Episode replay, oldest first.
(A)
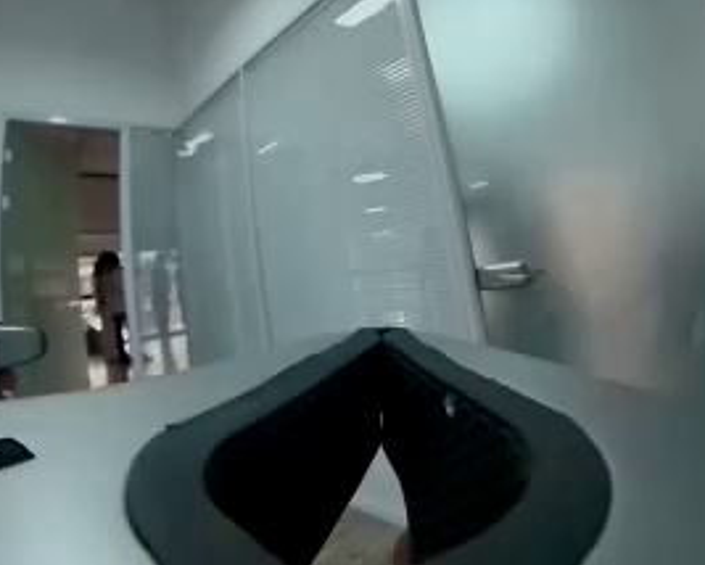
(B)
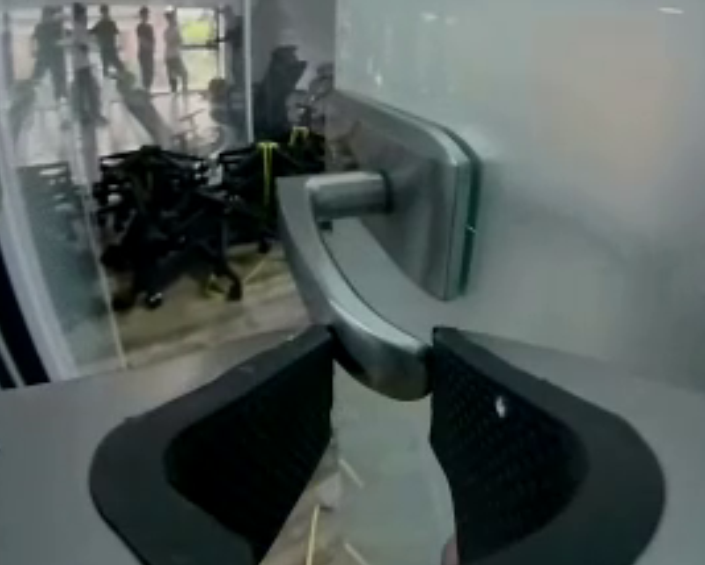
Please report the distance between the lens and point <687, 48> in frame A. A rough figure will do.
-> 0.6m
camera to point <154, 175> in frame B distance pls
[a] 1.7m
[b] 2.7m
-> [a]
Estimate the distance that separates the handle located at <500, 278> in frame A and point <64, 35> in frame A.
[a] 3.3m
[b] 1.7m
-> [a]
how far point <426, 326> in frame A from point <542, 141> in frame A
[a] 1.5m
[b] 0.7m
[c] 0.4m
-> [b]
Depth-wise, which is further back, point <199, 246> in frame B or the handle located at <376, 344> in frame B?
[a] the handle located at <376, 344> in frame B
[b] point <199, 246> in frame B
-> [b]
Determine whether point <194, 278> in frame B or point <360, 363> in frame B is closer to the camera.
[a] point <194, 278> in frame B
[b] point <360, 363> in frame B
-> [b]
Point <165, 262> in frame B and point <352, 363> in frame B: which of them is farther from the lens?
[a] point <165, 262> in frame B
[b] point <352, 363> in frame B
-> [a]
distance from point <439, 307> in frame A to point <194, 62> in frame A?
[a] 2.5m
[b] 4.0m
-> [a]
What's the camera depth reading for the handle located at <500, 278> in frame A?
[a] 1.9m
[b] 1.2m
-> [b]
